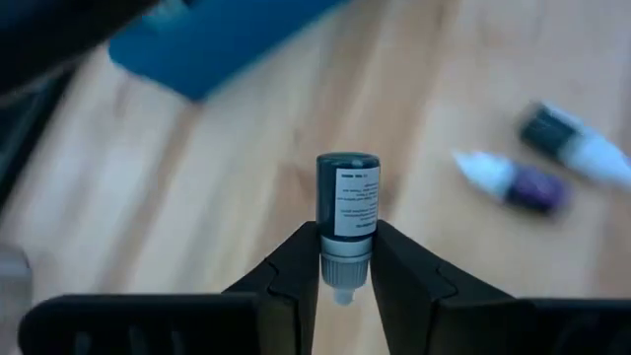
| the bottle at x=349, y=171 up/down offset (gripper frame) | 28 mm up. |
